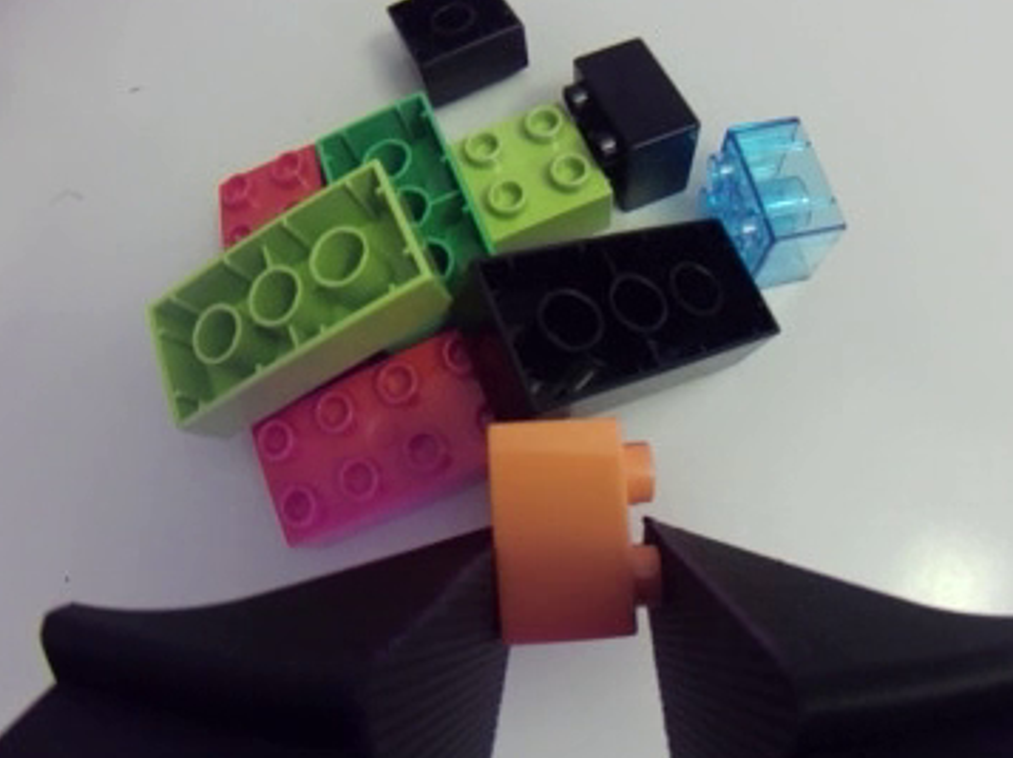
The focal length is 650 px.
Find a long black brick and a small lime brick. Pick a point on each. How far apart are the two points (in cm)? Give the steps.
Long black brick: pixel (617, 316), depth: about 12.6 cm
Small lime brick: pixel (532, 168), depth: about 15.2 cm
Difference in the image plane: about 4.3 cm
Depth difference = 15.2 - 12.6 = 2.6 cm
Total distance = sqrt(difference in the image plane^2 + depth difference^2) = sqrt(4.3^2 + 2.6^2) = 5.0 cm
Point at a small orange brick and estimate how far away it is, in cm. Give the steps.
Location: (568, 529)
Edges: (567, 417), (583, 641)
Span in the image = sqrt((583 - 567)^2 + (641 - 417)^2) = 225 px
Actual span: about 3.8 cm
Distance from the camera = focal length * actual span / span in the image = 650 * 3.8 / 225 = 11.0 cm
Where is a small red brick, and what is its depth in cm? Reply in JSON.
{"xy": [270, 188], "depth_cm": 15.3}
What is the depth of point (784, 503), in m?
0.149
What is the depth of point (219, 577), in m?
0.145
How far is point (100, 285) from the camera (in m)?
0.167
